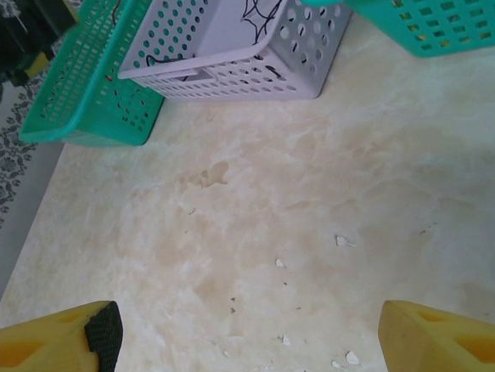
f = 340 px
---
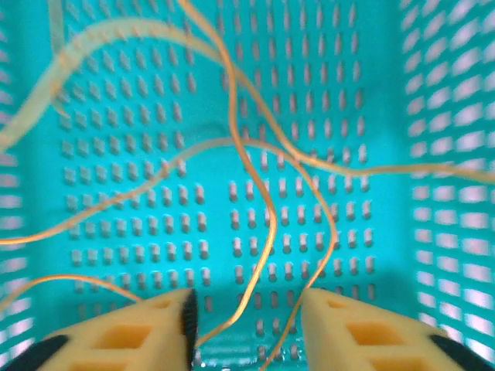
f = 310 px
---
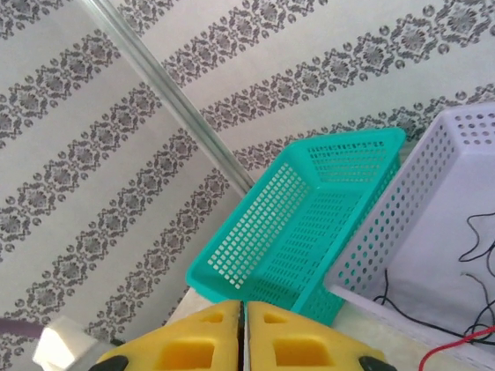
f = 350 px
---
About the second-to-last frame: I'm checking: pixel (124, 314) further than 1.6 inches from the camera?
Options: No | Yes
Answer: Yes
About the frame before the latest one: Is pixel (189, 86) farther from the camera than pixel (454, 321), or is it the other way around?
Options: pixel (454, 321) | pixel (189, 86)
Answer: pixel (189, 86)
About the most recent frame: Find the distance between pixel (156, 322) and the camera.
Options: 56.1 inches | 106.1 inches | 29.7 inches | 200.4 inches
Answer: 29.7 inches
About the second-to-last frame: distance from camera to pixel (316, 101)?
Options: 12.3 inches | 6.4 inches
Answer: 6.4 inches
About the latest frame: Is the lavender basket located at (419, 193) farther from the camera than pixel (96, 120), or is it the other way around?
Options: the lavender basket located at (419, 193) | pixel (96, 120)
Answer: pixel (96, 120)
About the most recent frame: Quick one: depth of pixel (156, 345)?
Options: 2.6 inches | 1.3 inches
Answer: 2.6 inches
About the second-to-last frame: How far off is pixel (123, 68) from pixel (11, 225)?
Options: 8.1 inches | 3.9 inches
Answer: 3.9 inches
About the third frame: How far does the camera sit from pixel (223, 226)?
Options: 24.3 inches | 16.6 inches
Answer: 24.3 inches
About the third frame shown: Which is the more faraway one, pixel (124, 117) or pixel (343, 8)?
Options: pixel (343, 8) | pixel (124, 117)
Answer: pixel (124, 117)
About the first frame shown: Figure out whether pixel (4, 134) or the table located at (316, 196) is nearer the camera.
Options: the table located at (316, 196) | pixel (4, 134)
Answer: the table located at (316, 196)
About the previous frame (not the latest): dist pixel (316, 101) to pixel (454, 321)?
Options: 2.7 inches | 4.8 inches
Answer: 4.8 inches
